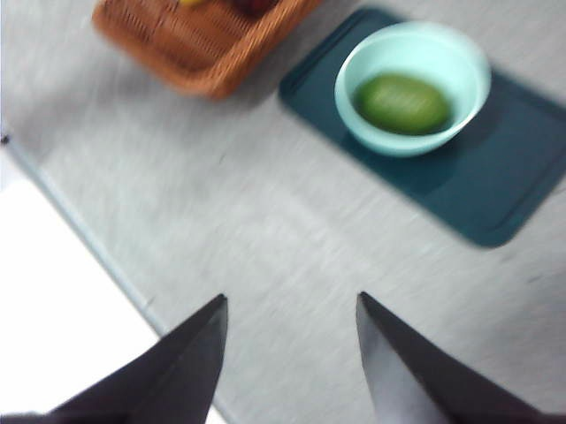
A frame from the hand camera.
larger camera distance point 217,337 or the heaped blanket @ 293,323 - heaped blanket not visible
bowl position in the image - 411,55
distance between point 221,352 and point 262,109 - 13.5 in
